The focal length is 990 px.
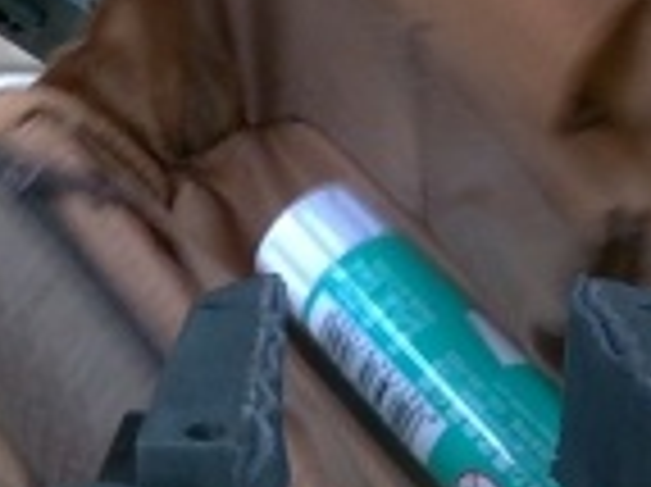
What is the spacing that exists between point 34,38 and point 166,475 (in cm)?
17.7

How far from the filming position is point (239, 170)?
19.7 cm

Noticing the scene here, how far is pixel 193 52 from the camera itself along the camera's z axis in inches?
7.57

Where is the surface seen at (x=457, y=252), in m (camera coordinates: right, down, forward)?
(0.022, 0.002, 0.164)

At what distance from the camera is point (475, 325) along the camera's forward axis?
156 mm

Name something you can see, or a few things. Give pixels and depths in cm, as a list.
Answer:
- tube [411, 352]: 15.3 cm

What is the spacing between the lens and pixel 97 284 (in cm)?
14.9

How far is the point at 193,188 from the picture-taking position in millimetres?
195

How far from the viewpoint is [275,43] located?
189mm

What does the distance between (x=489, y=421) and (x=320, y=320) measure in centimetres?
3.8

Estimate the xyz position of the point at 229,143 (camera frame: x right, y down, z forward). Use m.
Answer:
(-0.019, -0.020, 0.200)

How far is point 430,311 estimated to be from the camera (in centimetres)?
15.7

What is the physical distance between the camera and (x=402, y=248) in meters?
0.17
